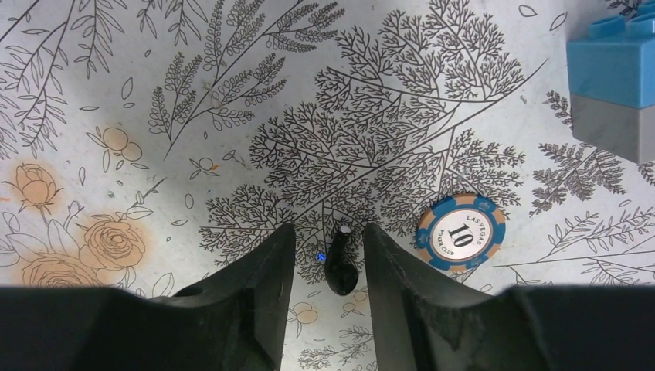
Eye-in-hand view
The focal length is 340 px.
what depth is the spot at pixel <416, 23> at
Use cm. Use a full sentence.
The range from the camera to the spot at pixel <416, 23> is 11.7cm.
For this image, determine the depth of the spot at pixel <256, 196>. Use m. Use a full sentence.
The spot at pixel <256, 196> appears at a camera distance of 0.145m.
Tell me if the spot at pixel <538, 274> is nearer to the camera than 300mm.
Yes
